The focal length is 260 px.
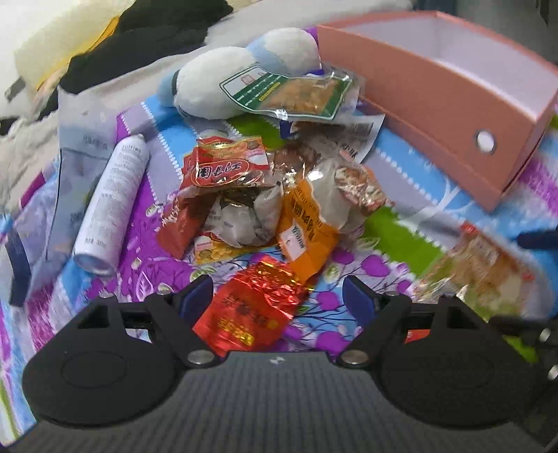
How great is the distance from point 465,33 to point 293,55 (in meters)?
0.385

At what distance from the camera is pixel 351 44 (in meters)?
0.264

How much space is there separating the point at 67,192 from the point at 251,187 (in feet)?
0.727

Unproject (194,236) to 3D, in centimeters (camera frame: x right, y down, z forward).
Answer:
(-8.7, 1.9, 26.0)

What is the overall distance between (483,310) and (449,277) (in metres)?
0.043

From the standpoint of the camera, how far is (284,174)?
10.94 inches

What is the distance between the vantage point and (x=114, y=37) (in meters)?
0.453

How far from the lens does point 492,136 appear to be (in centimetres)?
16.7

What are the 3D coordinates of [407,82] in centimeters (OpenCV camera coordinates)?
(13.9, -14.7, 22.8)

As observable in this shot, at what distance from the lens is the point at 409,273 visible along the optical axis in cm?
19.5

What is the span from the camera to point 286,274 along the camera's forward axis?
20.4 cm

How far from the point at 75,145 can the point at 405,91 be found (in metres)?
0.394

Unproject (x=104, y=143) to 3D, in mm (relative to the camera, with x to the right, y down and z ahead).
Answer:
(-250, -109, 303)

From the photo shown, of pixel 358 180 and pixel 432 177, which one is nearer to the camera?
pixel 358 180

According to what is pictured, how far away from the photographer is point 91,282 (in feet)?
0.797

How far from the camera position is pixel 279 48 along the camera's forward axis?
1.056ft

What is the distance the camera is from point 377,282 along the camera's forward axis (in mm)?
196

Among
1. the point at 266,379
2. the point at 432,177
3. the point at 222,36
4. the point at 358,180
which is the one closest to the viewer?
the point at 266,379

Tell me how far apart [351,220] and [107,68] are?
0.641m

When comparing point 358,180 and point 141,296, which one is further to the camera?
point 141,296

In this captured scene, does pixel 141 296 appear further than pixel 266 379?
Yes

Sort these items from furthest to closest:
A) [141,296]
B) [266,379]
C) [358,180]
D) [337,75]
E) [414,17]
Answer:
[414,17] > [337,75] > [141,296] > [358,180] > [266,379]

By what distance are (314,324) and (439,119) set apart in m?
0.233
